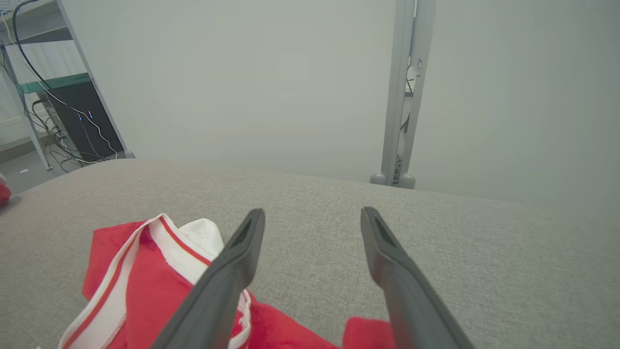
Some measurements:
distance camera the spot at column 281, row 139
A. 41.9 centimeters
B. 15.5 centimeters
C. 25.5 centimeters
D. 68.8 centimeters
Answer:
D.
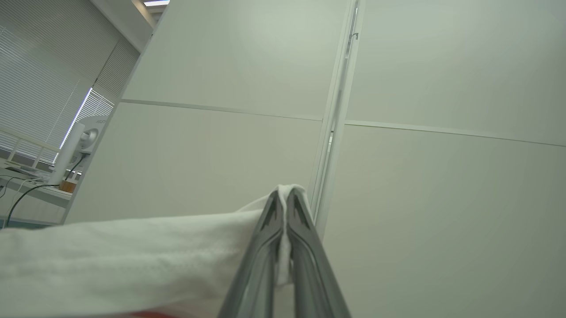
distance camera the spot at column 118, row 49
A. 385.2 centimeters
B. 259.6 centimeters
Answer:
B.
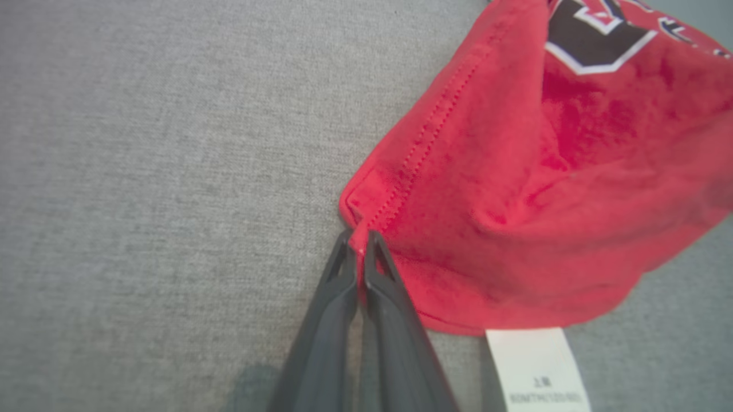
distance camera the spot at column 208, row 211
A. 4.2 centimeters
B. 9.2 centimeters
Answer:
B.
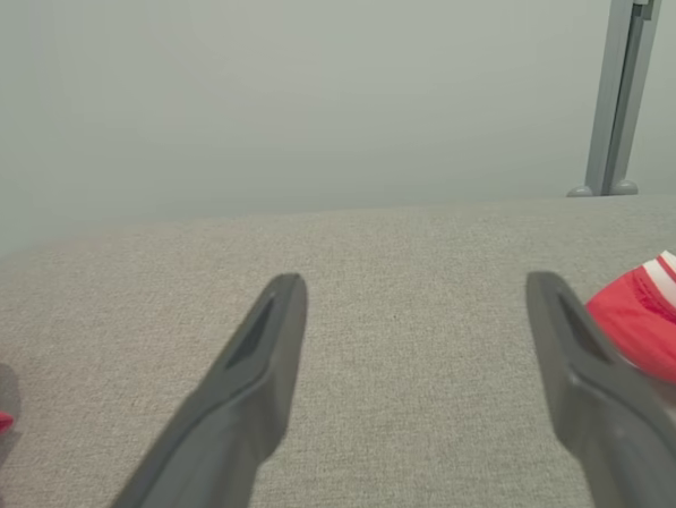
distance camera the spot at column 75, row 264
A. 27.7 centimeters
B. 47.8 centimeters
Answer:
B.
